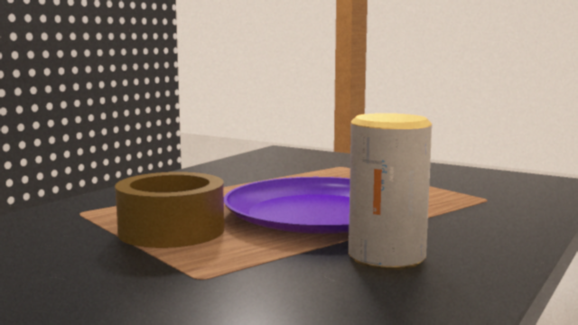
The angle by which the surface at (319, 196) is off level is 2°.
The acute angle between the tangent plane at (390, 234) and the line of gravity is 0°.
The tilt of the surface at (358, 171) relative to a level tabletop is 90°.
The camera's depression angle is 11°.
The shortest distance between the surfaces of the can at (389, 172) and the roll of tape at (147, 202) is 12.8 centimetres.
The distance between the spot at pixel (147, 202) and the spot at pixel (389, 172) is 21.6 centimetres.
